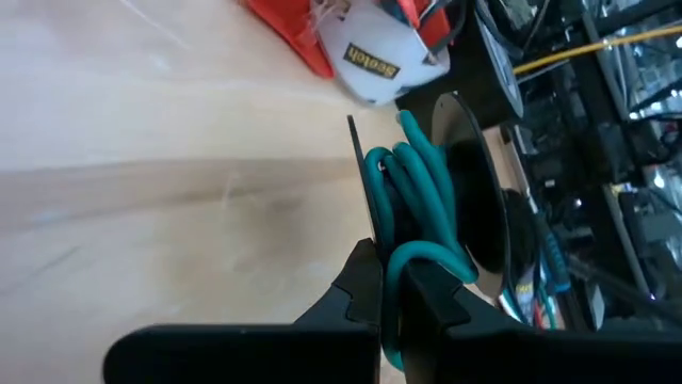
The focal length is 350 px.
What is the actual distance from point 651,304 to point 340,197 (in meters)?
0.587

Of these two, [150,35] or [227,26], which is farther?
[227,26]

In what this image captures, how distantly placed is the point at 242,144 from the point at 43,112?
62 millimetres

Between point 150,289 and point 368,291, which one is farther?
point 150,289

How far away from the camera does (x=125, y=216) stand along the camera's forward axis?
0.099 metres

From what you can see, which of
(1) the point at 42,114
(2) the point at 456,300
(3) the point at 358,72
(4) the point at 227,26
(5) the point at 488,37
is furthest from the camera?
(5) the point at 488,37

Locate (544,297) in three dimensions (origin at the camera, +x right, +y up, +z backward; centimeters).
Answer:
(24.8, -12.6, -42.4)

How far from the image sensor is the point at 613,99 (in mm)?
837

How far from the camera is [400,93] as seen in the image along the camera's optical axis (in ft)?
0.723

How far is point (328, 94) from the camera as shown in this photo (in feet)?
0.644

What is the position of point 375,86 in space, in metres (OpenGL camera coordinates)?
(0.019, 0.065, -0.206)

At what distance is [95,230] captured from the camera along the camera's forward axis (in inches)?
3.62

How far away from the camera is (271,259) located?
13.5 cm

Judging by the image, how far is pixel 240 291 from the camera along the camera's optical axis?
12.1 centimetres

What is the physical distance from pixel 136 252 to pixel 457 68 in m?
0.220

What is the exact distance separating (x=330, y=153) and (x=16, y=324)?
0.136 m

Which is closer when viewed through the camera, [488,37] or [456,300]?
[456,300]

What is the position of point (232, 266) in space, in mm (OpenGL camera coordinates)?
(-39, -25, -121)

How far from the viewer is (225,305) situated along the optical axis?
0.378 ft

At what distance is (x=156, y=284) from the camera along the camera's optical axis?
0.329ft

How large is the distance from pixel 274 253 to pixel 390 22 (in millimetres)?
126

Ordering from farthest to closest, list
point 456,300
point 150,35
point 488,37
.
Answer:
1. point 488,37
2. point 150,35
3. point 456,300

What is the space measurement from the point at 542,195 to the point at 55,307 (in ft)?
2.096
